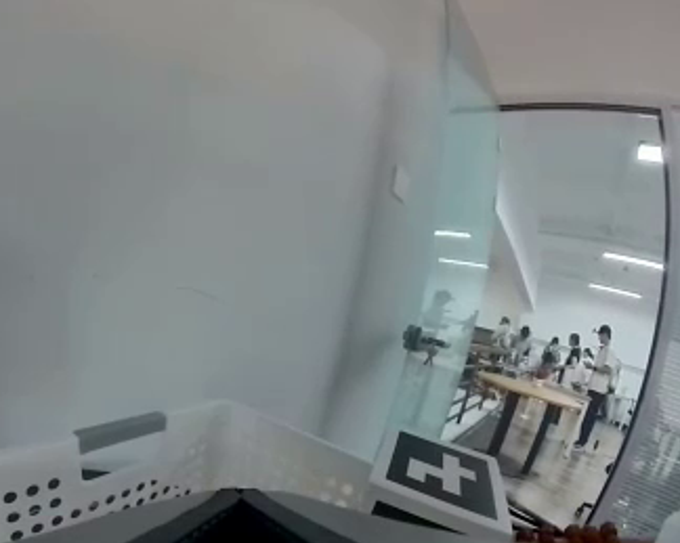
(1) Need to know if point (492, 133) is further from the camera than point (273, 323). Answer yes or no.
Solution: yes
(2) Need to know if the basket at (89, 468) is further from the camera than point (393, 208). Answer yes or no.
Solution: no
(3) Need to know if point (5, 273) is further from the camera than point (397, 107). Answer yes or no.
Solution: no
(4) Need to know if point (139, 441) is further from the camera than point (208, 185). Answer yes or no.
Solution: no
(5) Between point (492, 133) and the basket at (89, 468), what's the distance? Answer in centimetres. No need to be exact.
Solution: 198 cm
